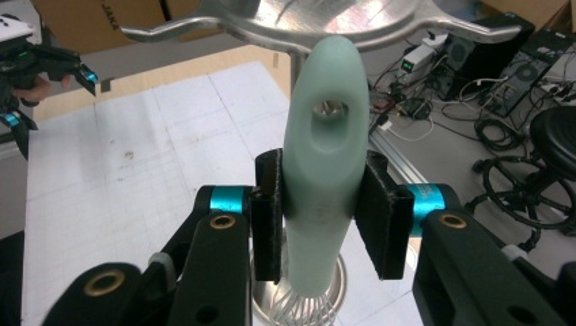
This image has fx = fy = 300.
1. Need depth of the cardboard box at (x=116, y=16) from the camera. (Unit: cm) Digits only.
175.9
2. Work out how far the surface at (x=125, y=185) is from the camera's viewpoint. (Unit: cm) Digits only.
51.0
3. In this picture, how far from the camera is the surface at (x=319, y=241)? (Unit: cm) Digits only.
10.8
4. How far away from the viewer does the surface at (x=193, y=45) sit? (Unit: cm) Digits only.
191.4
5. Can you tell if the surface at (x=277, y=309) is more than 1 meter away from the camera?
Nope
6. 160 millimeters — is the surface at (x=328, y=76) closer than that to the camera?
Yep
